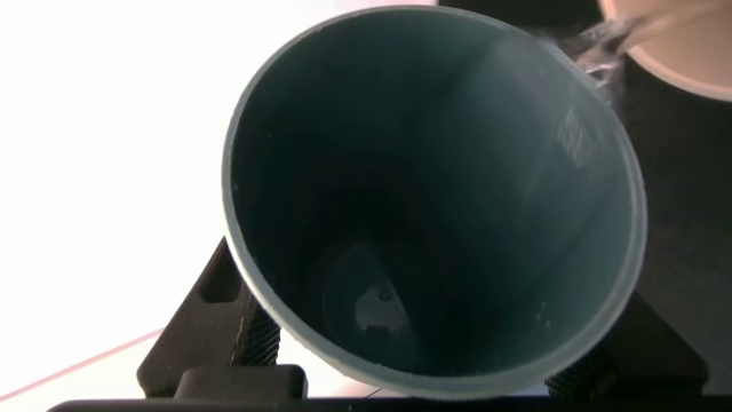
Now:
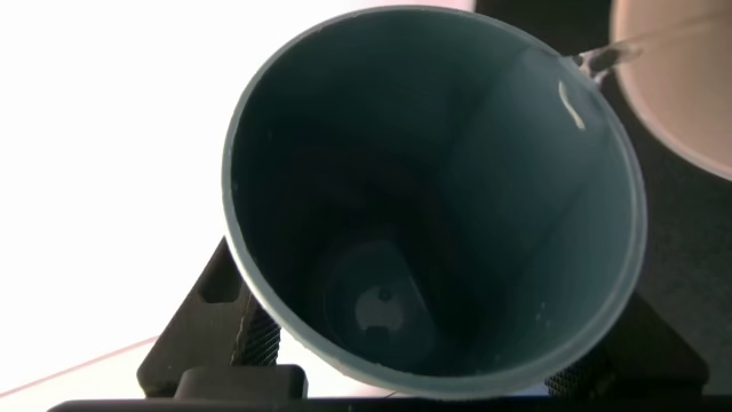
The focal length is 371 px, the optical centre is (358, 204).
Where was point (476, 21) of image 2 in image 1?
moved
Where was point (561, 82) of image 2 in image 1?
moved
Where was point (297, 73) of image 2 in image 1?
on the gripper
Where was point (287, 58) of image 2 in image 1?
on the gripper
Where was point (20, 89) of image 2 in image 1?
out of view
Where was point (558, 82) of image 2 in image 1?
moved
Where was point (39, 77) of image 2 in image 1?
out of view
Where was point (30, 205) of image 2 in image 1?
out of view
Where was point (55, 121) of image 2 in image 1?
out of view
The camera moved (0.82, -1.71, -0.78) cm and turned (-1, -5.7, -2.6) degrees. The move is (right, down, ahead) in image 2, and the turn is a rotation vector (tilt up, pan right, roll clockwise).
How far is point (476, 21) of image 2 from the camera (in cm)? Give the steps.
Match in image 1: it moved, so can't triangulate
Depth by eye ≈ 7.8 cm
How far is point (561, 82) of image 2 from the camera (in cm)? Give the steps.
Match in image 1: it moved, so can't triangulate
Depth by eye ≈ 7.5 cm
